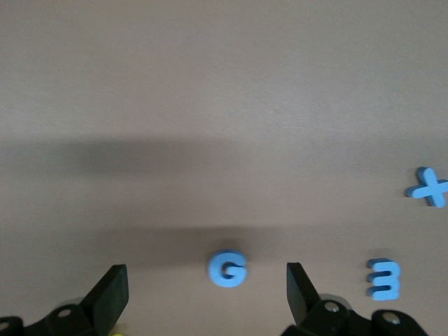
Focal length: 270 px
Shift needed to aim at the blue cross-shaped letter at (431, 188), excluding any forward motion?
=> Right: 18.9 centimeters; up: 3.5 centimeters.
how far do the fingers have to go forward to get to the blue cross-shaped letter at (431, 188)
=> 7.0 centimeters.
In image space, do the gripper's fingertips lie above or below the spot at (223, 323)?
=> Above.
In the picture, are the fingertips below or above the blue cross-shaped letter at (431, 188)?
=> Below.
